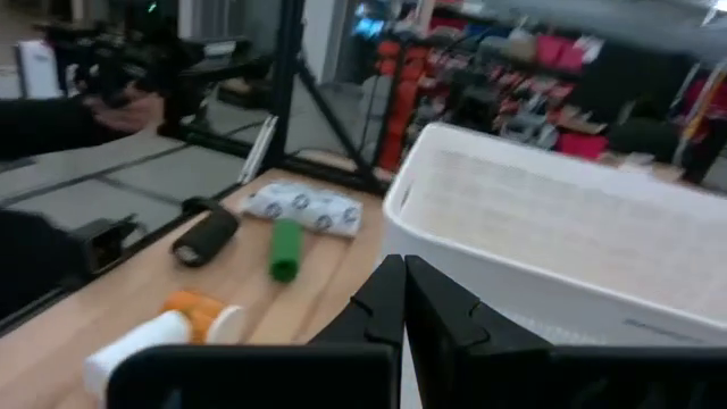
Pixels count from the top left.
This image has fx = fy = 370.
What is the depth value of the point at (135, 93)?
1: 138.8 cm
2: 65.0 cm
2: 65.0 cm
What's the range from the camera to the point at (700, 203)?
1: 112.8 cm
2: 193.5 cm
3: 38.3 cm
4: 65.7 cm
3: 38.3 cm
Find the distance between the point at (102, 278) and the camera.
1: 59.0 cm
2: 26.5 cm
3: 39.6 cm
3: 39.6 cm
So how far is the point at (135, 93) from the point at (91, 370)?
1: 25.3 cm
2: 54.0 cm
2: 54.0 cm
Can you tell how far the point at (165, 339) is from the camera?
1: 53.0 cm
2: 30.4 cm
2: 30.4 cm
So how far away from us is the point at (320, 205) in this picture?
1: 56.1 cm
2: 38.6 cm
1: 56.1 cm
